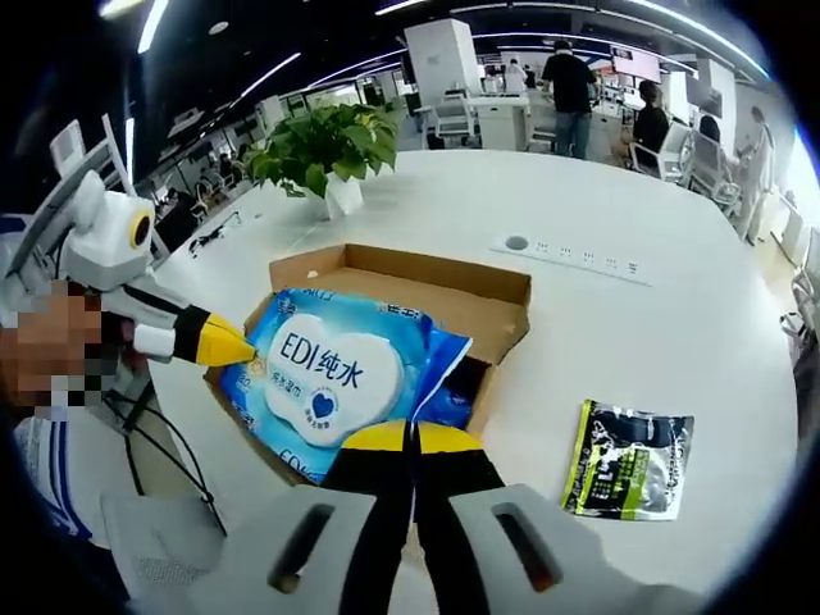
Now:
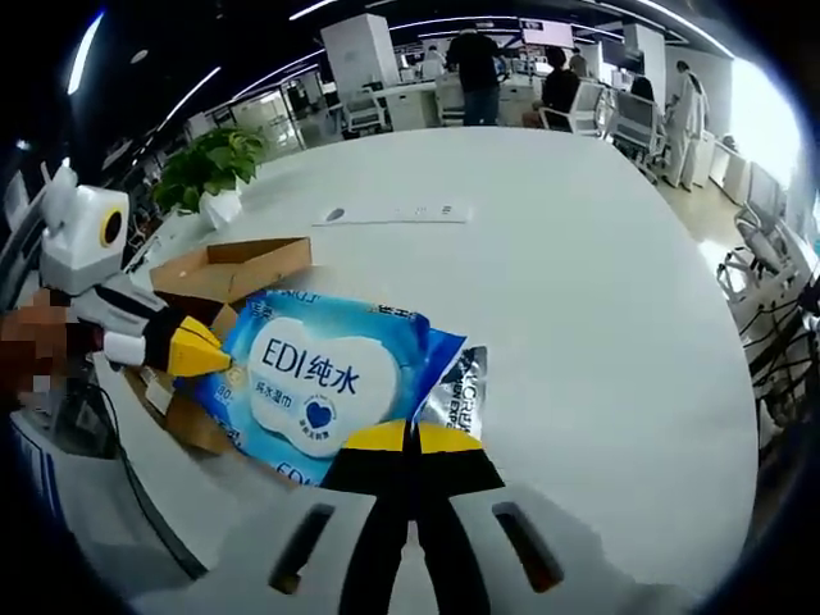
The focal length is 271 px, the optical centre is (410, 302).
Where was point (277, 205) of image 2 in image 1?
[420, 209]
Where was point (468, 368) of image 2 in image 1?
[679, 434]
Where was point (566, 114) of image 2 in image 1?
[656, 154]
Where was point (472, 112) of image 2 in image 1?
[562, 135]
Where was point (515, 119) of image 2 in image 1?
[605, 151]
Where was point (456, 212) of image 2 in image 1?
[641, 272]
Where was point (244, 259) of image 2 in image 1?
[415, 275]
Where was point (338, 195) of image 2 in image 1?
[506, 217]
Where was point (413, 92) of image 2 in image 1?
[504, 106]
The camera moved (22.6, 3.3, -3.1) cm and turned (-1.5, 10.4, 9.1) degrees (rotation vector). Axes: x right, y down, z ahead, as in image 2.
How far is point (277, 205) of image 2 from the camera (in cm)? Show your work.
Match in image 1: (420, 209)
Lens distortion: too large to triangulate
Depth ≈ 60.7 cm
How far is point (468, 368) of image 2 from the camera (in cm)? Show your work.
Match in image 1: (679, 434)
Lens distortion: too large to triangulate
Depth ≈ 23.8 cm
